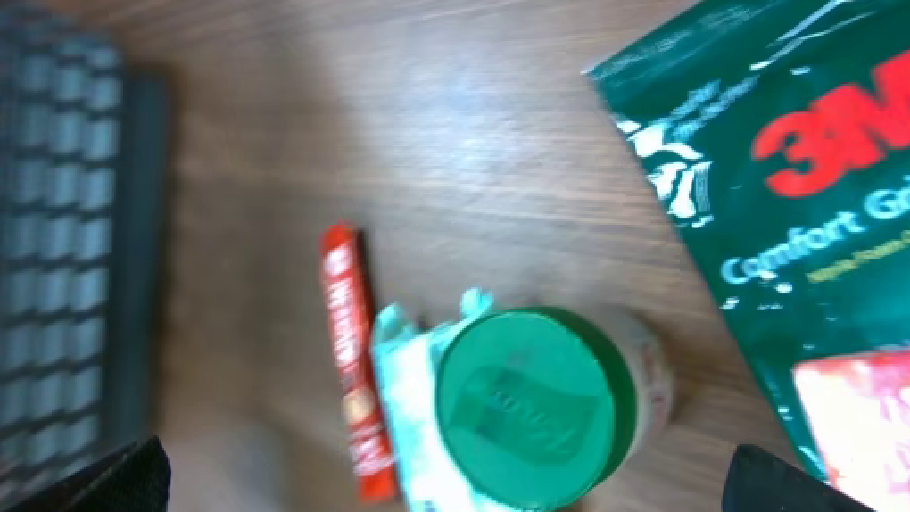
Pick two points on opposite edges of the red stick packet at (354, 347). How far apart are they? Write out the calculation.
Physical size ≈ 15.4 cm
Edges: (336, 226), (378, 501)
Apparent size = √((378 - 336)² + (501 - 226)²) = 278 px
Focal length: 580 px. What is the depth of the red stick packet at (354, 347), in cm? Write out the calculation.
Distance = focal length · physical size / apparent size = 580 · 15.4 / 278 = 32.1 cm
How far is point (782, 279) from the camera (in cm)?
21.0
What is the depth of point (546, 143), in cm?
27.9
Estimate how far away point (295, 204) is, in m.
0.374
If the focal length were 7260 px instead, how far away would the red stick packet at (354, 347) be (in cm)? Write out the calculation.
Distance = focal length · physical size / apparent size = 7260 · 15.4 / 278 = 402.2 cm
